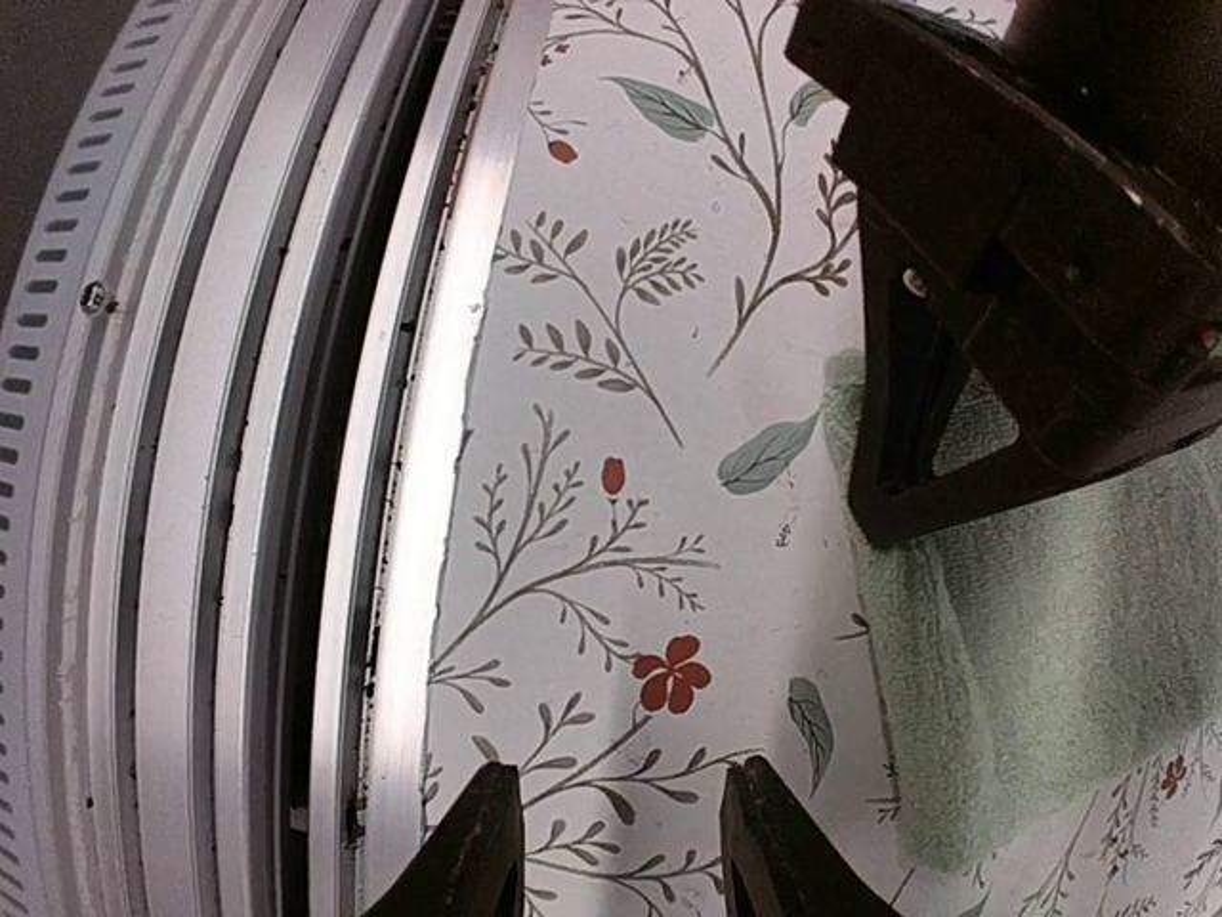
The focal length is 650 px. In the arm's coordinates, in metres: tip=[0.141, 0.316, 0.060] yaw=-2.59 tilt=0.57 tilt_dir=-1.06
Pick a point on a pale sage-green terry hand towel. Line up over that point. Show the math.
Pale sage-green terry hand towel: at (1045, 635)
Where the gripper would land: (615, 707)
Error right in the image: about 0.112 m
Error up in the image: about 0.009 m
Image right, in the arm's axes = (cos(yaw), sin(yaw)) = (cos(-2.59), sin(-2.59)) = (-0.852, -0.524)
Image up, in the arm's axes = (-sin(yaw), cos(yaw)) = (0.524, -0.852)
Move = error right * image right + error up * image up = 0.112 * (-0.852, -0.524) + 0.009 * (0.524, -0.852) = (-0.091, -0.066) m
Goal = tip + move = (0.141, 0.316) + (-0.091, -0.066) = (0.050, 0.250) m
Length of the move = sqrt((-0.091)^2 + (-0.066)^2) = 0.112 m
Lined up before moving (within 0.02 m)? 0.112 >= 0.02, so no
